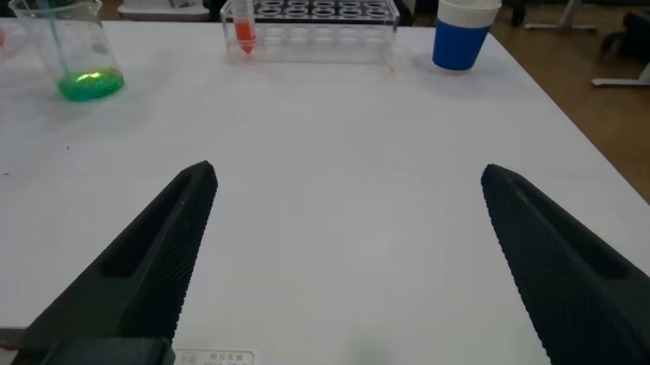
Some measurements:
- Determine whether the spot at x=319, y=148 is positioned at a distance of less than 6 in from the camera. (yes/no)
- no
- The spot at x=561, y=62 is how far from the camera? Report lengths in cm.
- 223.2 cm
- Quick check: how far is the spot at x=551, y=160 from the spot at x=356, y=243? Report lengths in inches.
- 9.2 in
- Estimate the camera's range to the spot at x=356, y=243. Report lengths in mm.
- 275 mm
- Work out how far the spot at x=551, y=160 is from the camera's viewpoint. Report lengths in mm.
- 355 mm
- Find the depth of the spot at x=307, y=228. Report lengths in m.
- 0.285 m
